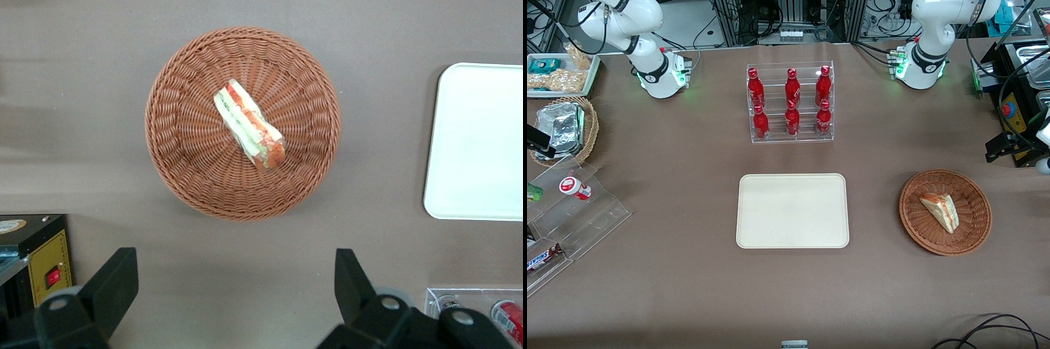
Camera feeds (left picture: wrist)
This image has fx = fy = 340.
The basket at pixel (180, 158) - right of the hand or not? Nope
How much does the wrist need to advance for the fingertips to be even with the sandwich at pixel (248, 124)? 30.2 cm
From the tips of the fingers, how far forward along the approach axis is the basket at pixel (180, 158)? 38.0 cm
